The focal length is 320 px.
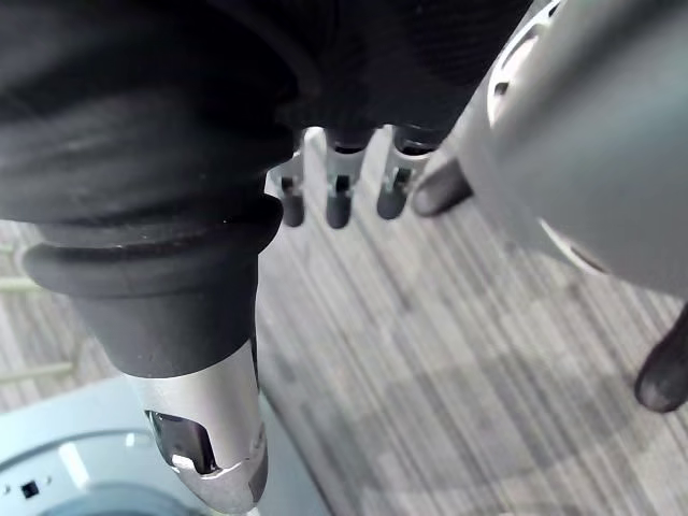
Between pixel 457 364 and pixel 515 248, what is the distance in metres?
0.226

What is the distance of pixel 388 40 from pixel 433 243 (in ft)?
1.811

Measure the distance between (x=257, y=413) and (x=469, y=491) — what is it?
68.0cm

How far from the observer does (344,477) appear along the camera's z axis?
675 mm

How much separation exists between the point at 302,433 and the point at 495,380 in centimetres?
40.7

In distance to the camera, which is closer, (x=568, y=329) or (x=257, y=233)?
(x=257, y=233)

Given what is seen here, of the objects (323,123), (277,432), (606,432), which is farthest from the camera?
(277,432)

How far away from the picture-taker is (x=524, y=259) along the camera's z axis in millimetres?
541

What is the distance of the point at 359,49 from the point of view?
0.063 m

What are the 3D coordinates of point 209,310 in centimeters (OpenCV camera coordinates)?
(-2.3, 0.8, 6.0)

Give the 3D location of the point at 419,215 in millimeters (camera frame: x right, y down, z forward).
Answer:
(155, -98, 594)

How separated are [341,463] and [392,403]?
0.588 ft

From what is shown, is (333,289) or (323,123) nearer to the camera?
(323,123)

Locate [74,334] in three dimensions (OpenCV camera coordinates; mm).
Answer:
(-759, 191, 950)

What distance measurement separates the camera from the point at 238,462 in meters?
0.082

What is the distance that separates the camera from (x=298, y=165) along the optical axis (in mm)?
146

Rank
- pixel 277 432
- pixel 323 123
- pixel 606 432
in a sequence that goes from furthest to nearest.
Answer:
pixel 277 432, pixel 606 432, pixel 323 123

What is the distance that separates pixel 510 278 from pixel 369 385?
1.070 feet

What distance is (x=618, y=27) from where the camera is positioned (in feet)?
0.407

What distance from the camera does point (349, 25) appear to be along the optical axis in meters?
0.057

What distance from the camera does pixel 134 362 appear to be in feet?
0.206

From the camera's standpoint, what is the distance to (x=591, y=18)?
5.38 inches
